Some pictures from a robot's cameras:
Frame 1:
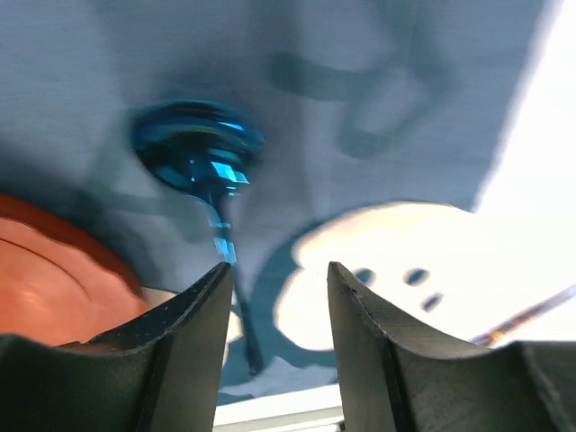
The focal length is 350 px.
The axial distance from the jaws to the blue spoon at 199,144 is 2.0 cm.
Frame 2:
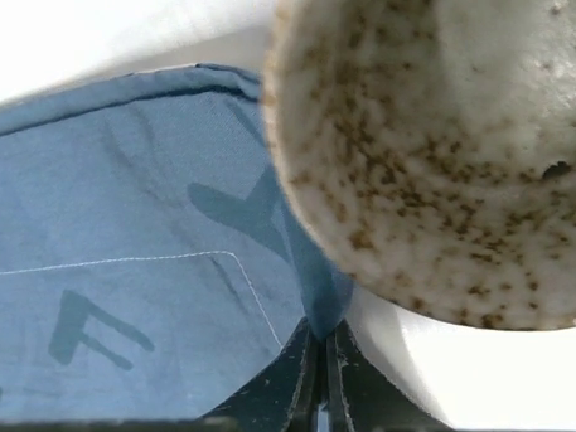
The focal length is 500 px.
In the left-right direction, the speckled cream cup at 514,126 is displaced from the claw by 4.0 cm right.
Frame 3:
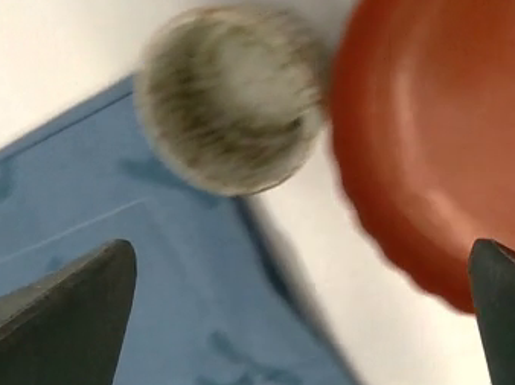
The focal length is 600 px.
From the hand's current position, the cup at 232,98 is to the left.
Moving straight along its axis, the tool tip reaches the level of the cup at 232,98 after 10.6 cm.
